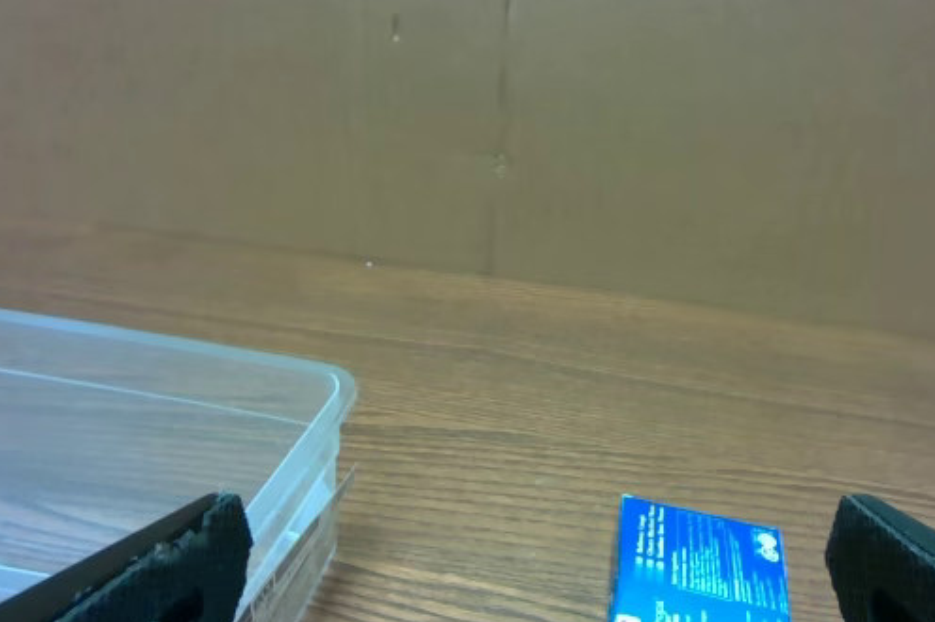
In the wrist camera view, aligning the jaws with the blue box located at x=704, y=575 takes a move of 7.9 cm right and 15.9 cm down.
